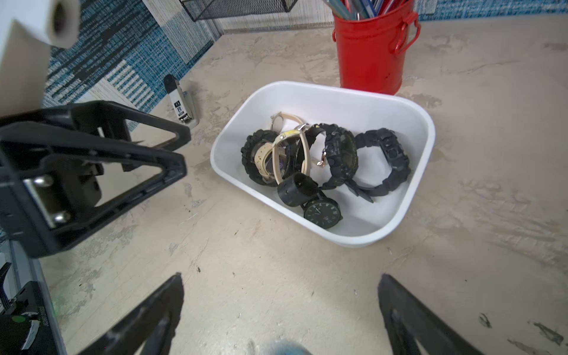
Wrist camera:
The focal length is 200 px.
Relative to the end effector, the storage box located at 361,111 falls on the right.
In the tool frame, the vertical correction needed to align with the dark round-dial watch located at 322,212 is 4.5 cm down.
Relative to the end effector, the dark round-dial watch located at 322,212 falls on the right.
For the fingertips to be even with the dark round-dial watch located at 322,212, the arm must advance 11.8 cm.
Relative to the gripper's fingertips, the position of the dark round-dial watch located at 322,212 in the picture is higher.
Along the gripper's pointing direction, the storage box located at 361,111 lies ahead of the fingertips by 20.1 cm.
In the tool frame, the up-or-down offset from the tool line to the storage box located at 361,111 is 4.2 cm up.
